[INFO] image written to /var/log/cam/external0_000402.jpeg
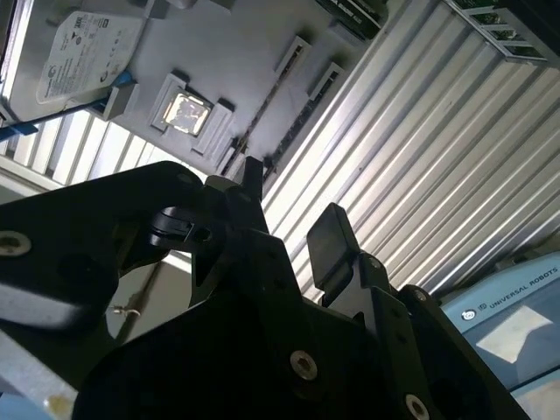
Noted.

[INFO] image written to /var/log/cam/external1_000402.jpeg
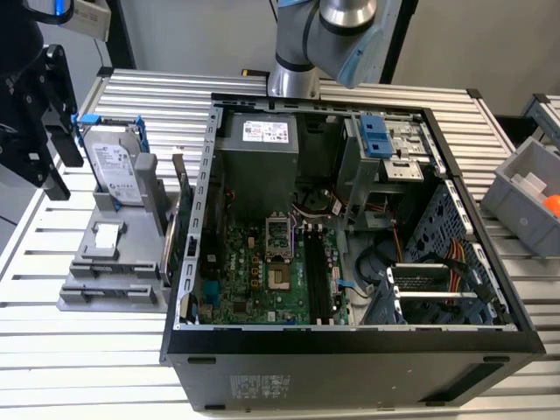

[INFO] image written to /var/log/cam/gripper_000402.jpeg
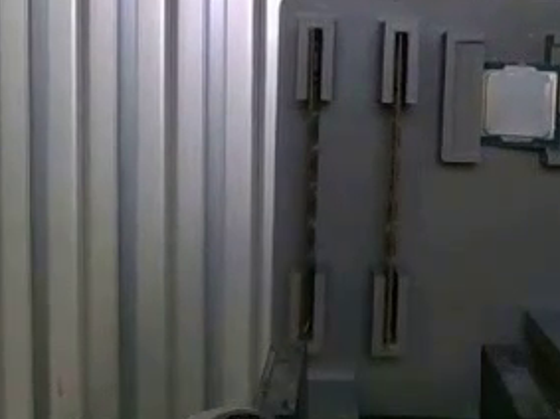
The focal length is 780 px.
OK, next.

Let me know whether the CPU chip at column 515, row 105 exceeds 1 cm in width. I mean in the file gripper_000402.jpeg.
Yes.
